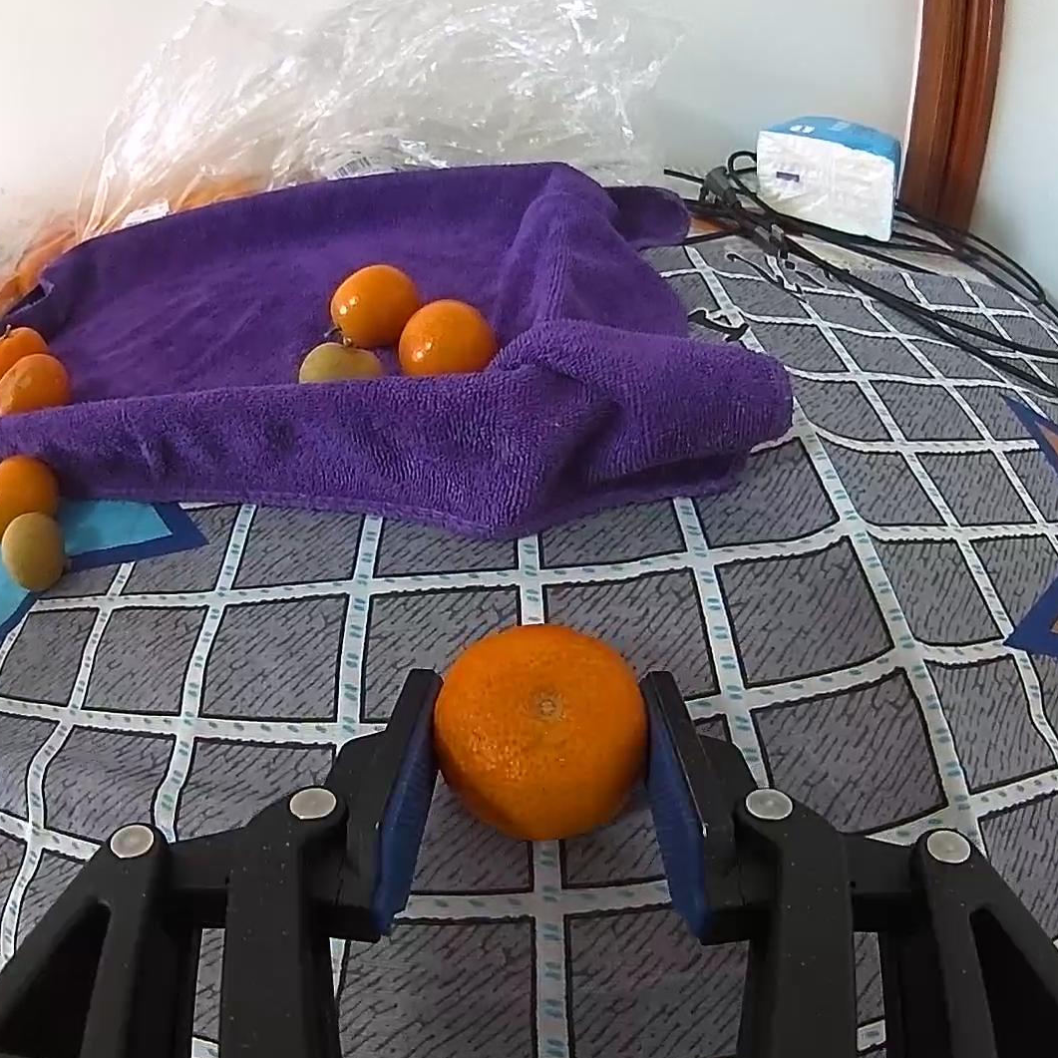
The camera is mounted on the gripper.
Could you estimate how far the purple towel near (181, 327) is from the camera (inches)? 9.9 in
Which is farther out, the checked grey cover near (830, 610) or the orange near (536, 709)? the checked grey cover
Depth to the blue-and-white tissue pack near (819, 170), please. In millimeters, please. 296 mm
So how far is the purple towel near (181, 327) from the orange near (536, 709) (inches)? 10.4 in
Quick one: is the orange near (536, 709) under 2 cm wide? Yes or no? no
